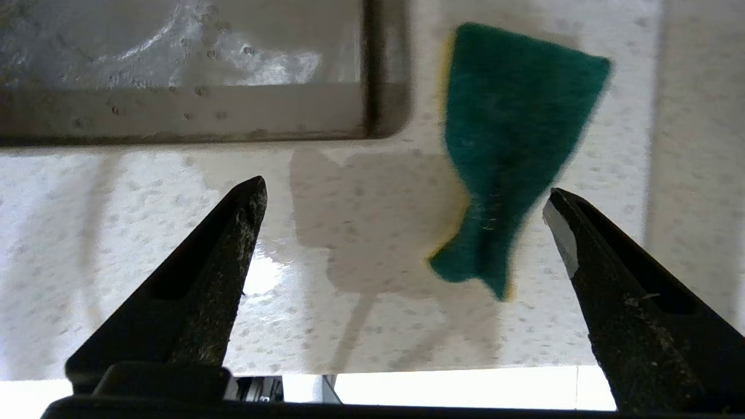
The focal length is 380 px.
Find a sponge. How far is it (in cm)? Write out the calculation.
Position in the image: (526, 82)
Edge pixels: (468, 278), (535, 39)
Size in pixels = sqrt((535 - 468)^2 + (278 - 39)^2) = 248 px
Physical size: about 10.1 cm
Depth = focal length * physical size / size in pixels = 380 * 10.1 / 248 = 15.5 cm
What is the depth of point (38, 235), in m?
0.160
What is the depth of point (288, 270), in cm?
16.8
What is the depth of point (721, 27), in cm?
15.9
